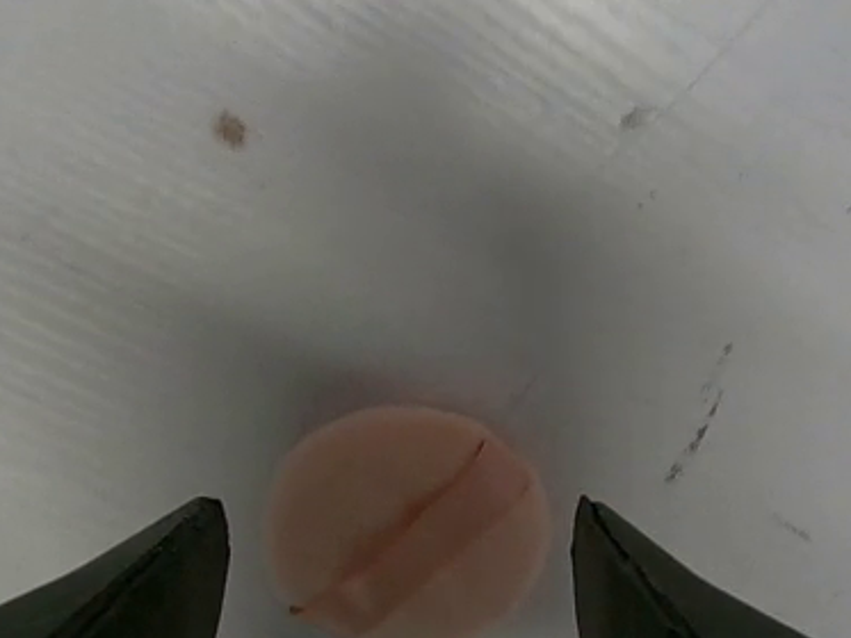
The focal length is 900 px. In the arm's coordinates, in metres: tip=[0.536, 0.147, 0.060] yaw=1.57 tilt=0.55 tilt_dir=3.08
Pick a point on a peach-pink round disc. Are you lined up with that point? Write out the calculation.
Peach-pink round disc: pixel (407, 518)
Where the gripper would land: (399, 452)
Error right in the picture ≈ 0.001 m
Error up in the picture ≈ -0.014 m
Picture right, in the arm's axes = (cos(yaw), sin(yaw)) = (cos(1.57), sin(1.57)) = (0.001, 1.000)
Picture up, in the arm's axes = (-sin(yaw), cos(yaw)) = (-1.000, 0.001)
Move = error right · picture right + error up · picture up = 0.001 · (0.001, 1.000) + (-0.014) · (-1.000, 0.001) = (0.014, 0.001) m
Goal = tip + move = (0.536, 0.147) + (0.014, 0.001) = (0.550, 0.148) m
Distance to move = √(0.014² + 0.001²) = 0.014 m
Lined up (within 0.02 m)? 0.014 < 0.02, so yes
